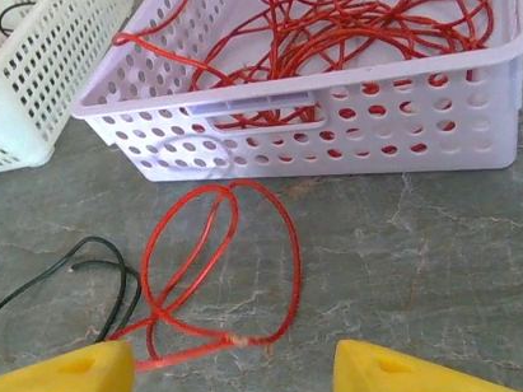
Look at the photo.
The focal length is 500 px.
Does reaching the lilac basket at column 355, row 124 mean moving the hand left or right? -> Right.
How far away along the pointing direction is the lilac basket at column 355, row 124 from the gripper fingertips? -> ~6.6 inches.
